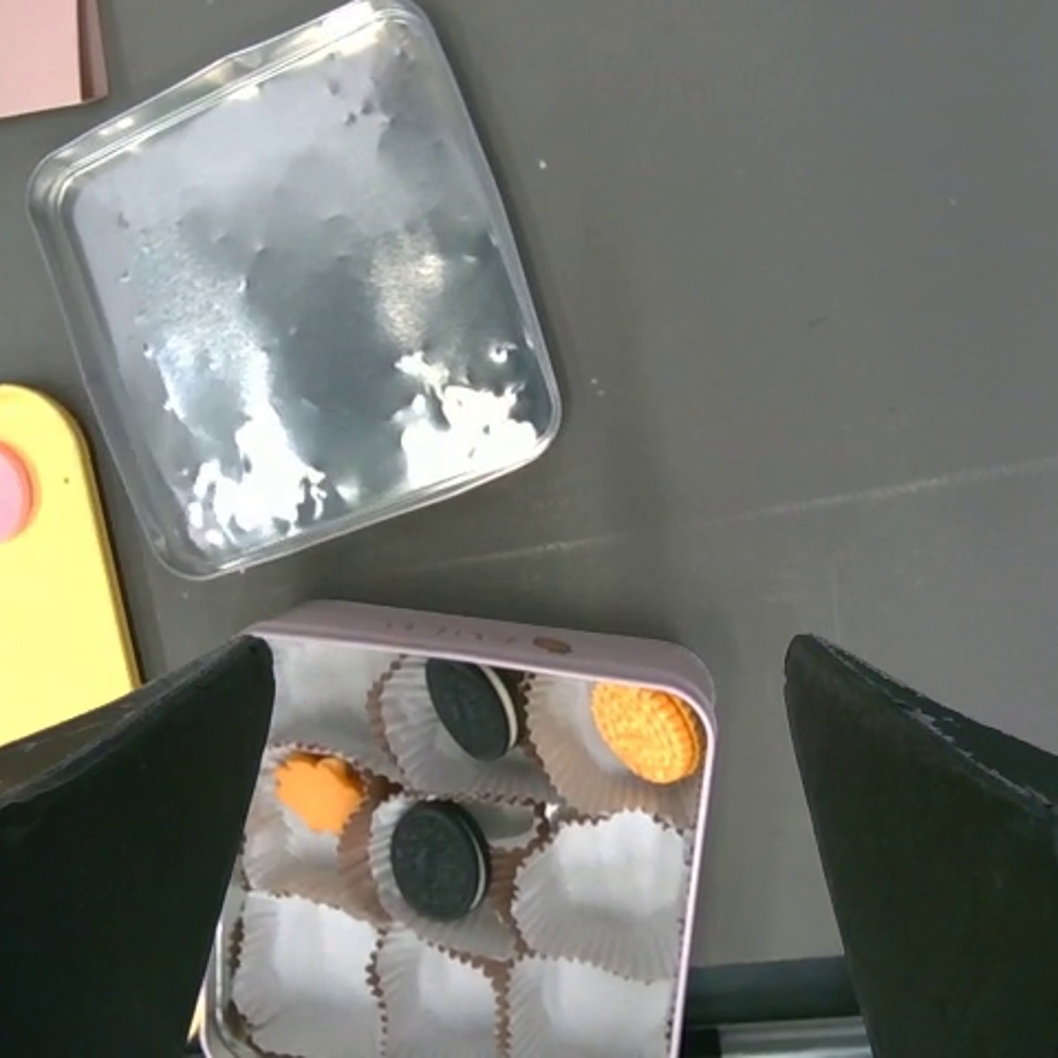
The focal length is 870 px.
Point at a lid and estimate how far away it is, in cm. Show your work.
Location: (281, 254)
Edge pixels: (209, 68), (378, 518)
Size in pixels = √((378 − 209)² + (518 − 68)²) = 481 px
Physical size ≈ 19.3 cm
Distance from the camera = focal length × physical size ÷ size in pixels = 870 × 19.3 ÷ 481 = 34.9 cm
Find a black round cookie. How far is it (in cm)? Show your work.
Location: (439, 843)
Edge pixels: (439, 803), (439, 920)
Size in pixels = 920 − 803 = 117 px
Physical size ≈ 4.5 cm
Distance from the camera = focal length × physical size ÷ size in pixels = 870 × 4.5 ÷ 117 = 33.5 cm
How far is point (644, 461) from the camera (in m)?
0.333
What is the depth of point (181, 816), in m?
0.110
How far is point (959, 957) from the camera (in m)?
0.089
